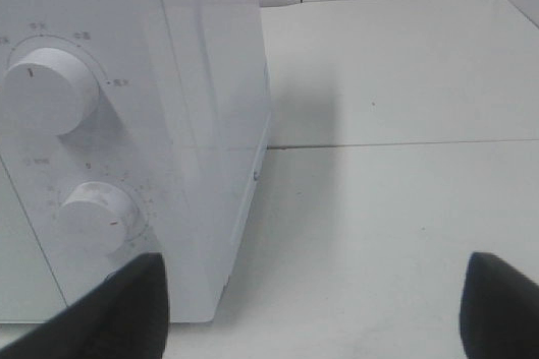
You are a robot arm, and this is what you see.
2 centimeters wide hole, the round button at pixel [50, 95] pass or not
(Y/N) N
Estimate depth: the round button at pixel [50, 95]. 22.9 centimeters
